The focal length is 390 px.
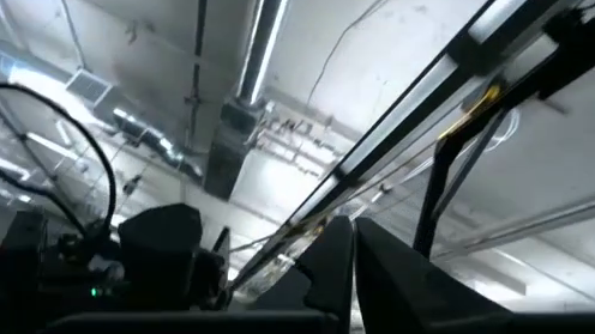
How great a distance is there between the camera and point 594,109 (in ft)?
4.789

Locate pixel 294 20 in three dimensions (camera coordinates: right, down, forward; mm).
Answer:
(-11, -629, 1668)

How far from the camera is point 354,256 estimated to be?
87 mm

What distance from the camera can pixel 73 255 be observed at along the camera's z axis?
13.44 inches

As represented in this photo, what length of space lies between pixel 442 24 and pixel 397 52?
0.219m

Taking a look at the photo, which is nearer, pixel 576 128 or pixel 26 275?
pixel 26 275

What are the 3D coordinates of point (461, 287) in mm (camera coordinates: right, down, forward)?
(28, 21, 65)

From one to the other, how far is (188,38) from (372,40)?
1012 millimetres

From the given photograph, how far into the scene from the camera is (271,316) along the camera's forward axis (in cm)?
3.6

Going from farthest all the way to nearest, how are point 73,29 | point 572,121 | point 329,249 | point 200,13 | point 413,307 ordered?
point 73,29
point 200,13
point 572,121
point 329,249
point 413,307

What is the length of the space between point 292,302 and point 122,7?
2374mm

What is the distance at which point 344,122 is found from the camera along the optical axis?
6.723 feet

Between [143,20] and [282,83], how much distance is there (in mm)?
819

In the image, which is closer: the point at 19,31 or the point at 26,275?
the point at 26,275

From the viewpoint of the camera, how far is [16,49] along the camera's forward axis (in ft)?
9.028

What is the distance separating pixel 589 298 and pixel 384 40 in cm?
228.2

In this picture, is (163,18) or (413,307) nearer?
(413,307)

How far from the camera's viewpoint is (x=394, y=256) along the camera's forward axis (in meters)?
0.078

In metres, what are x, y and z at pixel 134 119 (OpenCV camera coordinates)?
(-1.177, -0.349, 2.874)

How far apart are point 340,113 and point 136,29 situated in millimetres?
1203

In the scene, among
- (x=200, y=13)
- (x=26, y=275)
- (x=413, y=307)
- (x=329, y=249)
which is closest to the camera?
(x=413, y=307)

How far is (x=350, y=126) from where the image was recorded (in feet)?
6.737

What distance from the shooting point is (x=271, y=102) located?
2.156 meters
